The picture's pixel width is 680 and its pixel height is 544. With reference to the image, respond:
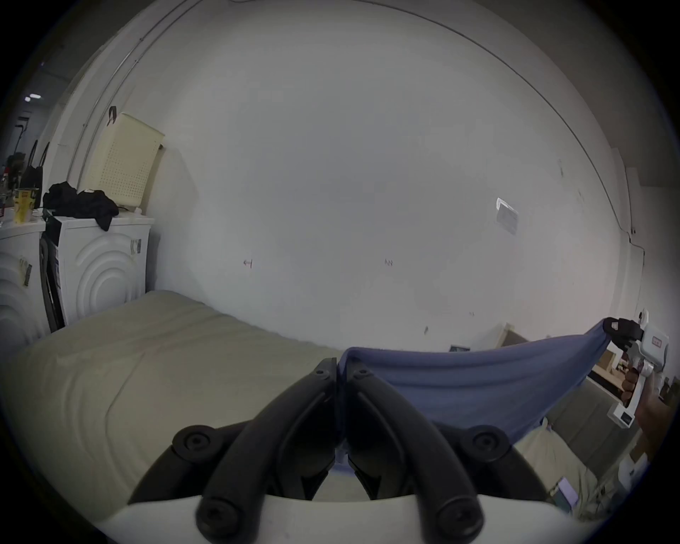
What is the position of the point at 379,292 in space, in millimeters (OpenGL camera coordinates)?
(188, -91, -946)

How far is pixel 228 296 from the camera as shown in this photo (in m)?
0.91

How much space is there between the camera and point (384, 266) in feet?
3.04

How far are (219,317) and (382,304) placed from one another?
77.0 centimetres

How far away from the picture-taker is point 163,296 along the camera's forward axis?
0.72 metres

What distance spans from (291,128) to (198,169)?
1.760 feet

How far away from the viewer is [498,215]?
2.990ft

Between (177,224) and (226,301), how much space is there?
52.0 cm

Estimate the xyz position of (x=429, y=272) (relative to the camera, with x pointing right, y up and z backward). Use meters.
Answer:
(0.445, 0.002, -0.944)

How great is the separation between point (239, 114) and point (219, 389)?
1.24m

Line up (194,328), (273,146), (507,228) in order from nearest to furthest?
1. (194,328)
2. (273,146)
3. (507,228)

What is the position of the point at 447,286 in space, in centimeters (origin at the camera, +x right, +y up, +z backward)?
(56.0, -7.0, -96.1)

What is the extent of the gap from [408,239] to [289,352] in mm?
730

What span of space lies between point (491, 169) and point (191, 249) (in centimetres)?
174.4

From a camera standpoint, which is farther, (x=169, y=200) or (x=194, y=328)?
(x=169, y=200)

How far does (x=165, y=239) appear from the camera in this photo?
0.85 meters

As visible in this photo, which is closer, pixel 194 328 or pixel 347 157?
pixel 194 328

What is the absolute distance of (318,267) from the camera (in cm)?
91.4

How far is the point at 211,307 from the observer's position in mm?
852

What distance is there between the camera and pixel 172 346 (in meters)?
0.48

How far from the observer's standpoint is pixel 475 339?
1030 millimetres

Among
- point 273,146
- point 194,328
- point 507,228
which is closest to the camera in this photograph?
point 194,328
